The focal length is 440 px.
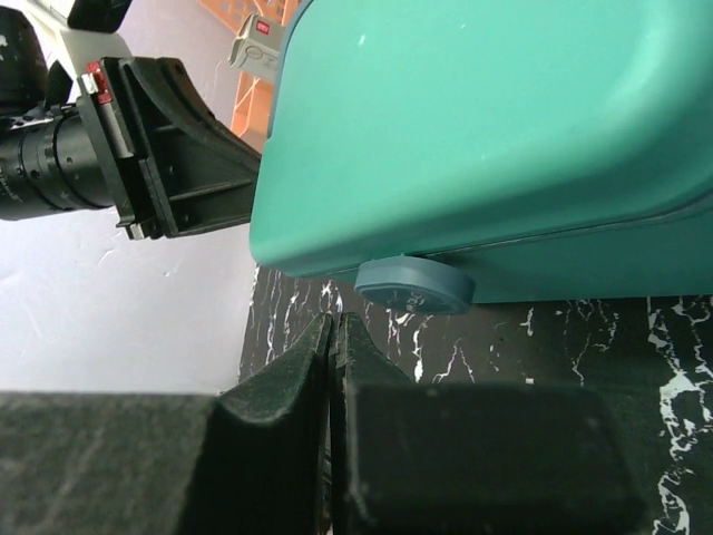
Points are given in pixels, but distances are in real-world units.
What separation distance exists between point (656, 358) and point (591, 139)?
164 mm

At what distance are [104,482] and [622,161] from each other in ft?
0.29

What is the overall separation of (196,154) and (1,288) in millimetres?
472

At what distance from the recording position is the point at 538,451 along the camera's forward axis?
1.24 inches

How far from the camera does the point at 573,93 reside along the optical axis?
0.08 meters

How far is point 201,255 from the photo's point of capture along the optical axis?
0.68 m

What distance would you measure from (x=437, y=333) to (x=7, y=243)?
56.5 centimetres

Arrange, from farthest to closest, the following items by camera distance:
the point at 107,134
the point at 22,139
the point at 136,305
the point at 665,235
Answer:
the point at 136,305, the point at 22,139, the point at 107,134, the point at 665,235

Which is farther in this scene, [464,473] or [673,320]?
[673,320]

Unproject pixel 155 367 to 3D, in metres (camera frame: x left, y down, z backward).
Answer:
(0.298, 0.141, -0.642)

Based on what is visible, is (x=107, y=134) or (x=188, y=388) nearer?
(x=107, y=134)

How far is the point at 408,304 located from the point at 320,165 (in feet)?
0.21

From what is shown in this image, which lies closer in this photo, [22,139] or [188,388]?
[22,139]

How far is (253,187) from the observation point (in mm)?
263

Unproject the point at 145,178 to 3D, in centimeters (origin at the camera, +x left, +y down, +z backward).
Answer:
(12.1, -5.3, -24.8)

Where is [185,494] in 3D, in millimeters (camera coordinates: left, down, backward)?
(12, 16, -31)

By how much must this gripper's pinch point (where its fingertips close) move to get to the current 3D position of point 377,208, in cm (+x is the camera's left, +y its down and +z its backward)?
(-1.4, -3.5, 1.9)

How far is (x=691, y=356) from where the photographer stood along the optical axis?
18.6cm

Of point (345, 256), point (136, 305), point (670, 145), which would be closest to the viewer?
point (670, 145)

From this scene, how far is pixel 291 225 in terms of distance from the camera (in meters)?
0.18

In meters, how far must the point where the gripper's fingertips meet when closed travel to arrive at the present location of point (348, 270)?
0.04

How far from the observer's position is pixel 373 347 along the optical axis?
108 millimetres

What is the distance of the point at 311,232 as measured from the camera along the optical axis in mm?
167

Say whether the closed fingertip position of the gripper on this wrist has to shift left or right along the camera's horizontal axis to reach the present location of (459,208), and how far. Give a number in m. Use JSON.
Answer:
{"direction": "right", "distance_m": 0.034}

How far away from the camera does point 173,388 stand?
65.5cm

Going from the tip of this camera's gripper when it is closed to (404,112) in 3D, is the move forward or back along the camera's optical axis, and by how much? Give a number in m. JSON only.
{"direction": "back", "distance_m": 0.022}

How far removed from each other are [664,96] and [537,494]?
2.86 inches
